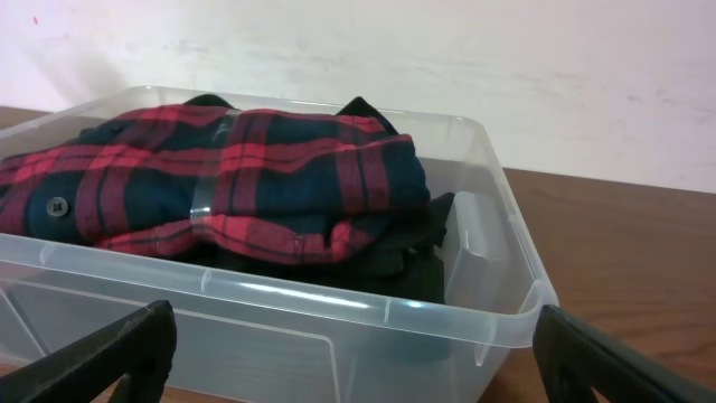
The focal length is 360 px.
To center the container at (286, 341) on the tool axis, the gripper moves 0.035 m to the left and 0.071 m down.
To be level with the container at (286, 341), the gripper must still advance 0.066 m.
